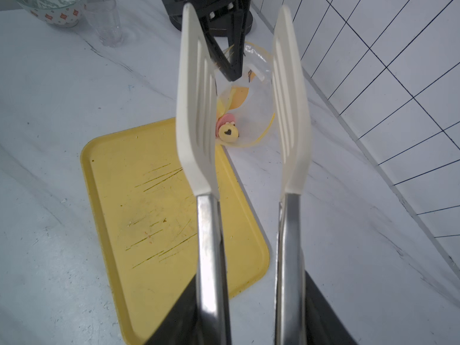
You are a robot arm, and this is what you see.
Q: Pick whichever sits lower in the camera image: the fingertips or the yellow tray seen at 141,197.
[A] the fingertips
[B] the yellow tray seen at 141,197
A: A
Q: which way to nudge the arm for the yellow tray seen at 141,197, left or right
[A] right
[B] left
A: B
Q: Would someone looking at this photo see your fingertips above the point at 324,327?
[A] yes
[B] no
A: A
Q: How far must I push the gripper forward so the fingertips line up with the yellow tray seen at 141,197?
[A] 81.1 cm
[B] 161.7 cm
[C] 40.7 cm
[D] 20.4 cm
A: D
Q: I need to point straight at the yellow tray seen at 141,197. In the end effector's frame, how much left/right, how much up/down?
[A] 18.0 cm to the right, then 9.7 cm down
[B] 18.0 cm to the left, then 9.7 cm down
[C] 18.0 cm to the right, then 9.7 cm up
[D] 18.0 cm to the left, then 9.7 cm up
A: B
